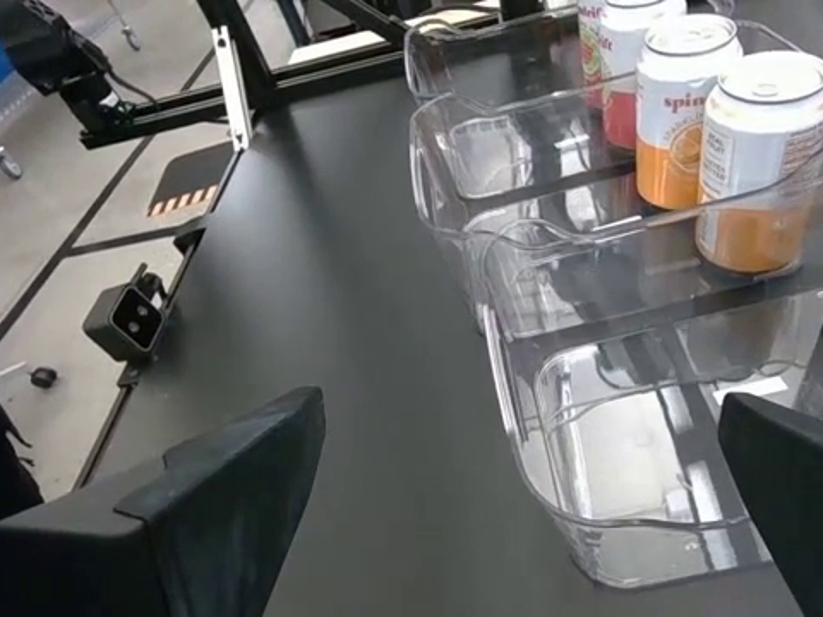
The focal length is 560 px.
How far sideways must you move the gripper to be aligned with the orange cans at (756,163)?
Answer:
Roughly 14.5 cm to the right for the orange cans at (756,163).
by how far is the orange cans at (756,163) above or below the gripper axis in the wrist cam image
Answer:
Moving 2.5 cm up aligns it.
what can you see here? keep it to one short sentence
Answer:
there are clear plastic bins, some drink cans, dark gripper fingers and a small black camera-like device on a dark table.
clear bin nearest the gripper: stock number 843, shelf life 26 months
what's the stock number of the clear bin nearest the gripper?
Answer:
it's 843
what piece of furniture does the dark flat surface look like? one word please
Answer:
table
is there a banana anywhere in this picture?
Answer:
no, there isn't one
